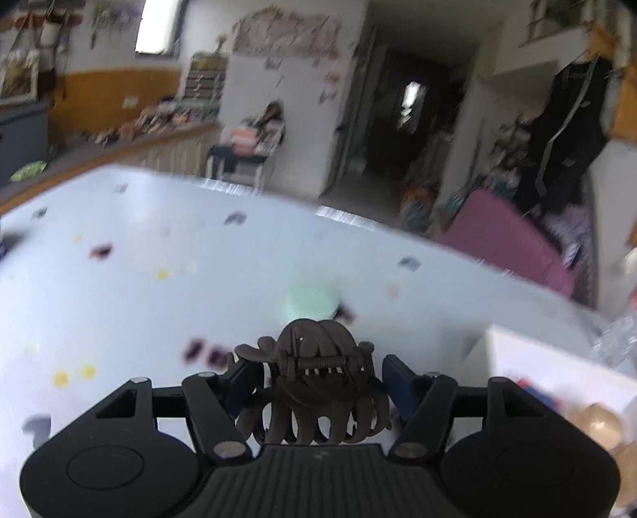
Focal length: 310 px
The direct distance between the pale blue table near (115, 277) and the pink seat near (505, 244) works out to 95.4 cm.
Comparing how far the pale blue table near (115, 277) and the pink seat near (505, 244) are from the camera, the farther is the pink seat.
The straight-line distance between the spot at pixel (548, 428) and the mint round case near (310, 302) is 24.2 cm.
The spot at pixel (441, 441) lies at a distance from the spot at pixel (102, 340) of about 25.6 cm.
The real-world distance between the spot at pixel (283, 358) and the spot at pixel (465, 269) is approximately 41.9 cm.
